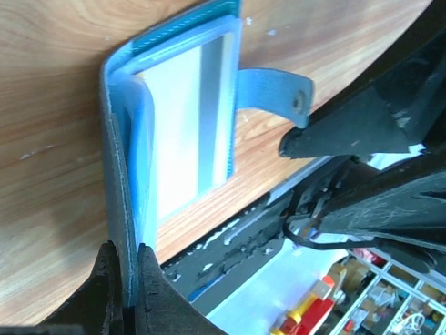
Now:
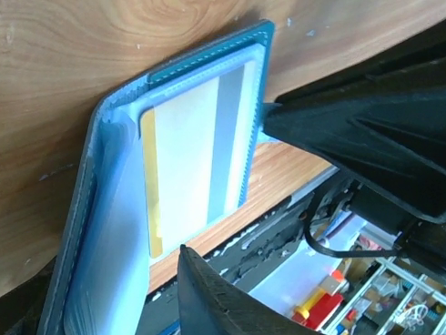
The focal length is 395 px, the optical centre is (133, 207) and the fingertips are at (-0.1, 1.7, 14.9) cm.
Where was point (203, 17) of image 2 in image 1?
[166, 13]
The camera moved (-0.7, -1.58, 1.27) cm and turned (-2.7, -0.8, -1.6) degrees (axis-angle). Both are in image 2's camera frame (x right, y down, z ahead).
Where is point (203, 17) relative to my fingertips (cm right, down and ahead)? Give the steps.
In image 1: (166, 13)
Lens distortion: small
Corrected for the turn = (166, 13) rotated by (2.7, 0.8, 1.6) degrees = (178, -10)
Shift in y = -10 - 17 = -27 px
Pixels from centre = -10 - 207 = -217 px
Depth = (focal length × move down - pixels from centre × move ahead) / shift = (395 × (-1.58) - (-217) × 1.27) / (-27) = (-624.1 - (-275.59)) / (-27) = -348.51 / (-27) = 12.9 cm
Right of the camera = (x - centre x) × depth / focal length = (203 - 133) × 12.9 / 395 = 2.3 cm
Down from the camera = (y - centre y) × depth / focal length = (17 - 207) × 12.9 / 395 = -6.2 cm
Offset = (right, down, depth) - fingertips = (2.3, -6.2, 12.9) - (-0.1, 1.7, 14.9) = (2.4, -7.9, -2.0) cm
Would closing now pinch that exact spot? no
